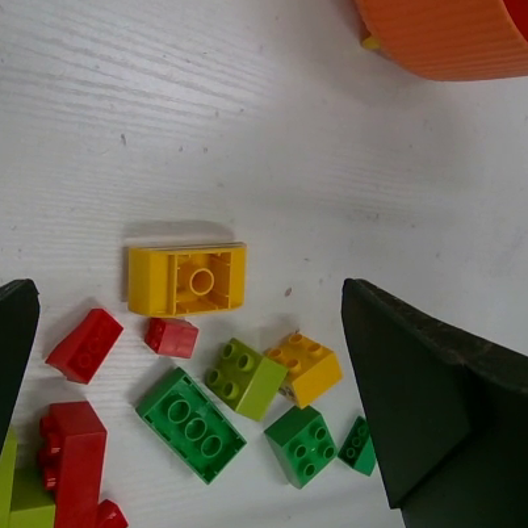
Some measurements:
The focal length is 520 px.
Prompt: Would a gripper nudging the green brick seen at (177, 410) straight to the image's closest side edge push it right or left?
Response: Left.

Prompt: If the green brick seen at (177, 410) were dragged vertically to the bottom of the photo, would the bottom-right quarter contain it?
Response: No.

